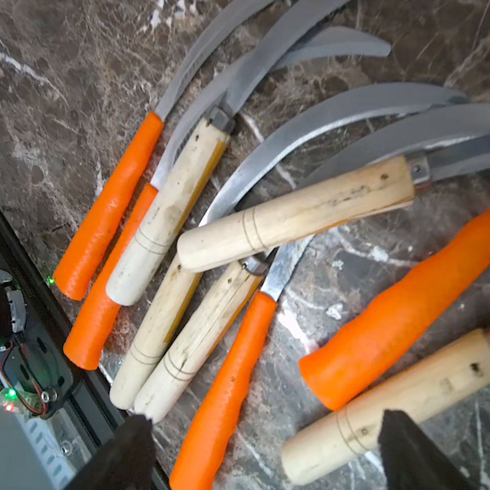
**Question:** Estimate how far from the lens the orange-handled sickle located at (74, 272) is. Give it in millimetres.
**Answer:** 255

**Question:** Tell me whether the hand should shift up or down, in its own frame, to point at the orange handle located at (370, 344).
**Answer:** down

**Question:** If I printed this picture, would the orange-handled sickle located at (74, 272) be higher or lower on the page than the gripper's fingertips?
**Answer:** higher

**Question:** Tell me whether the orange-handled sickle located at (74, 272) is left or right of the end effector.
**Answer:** left

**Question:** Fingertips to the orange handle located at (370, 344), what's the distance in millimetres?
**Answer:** 95

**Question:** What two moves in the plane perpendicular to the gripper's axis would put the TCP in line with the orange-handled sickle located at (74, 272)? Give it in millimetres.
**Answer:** left: 147 / down: 48

